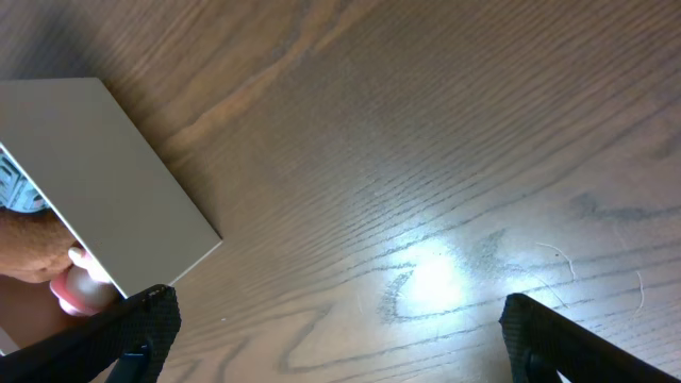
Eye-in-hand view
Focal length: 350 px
Along the approach direction, how far must the gripper still advance to reach the brown plush @ (x=36, y=238), in centimeters? Answer: 17.9
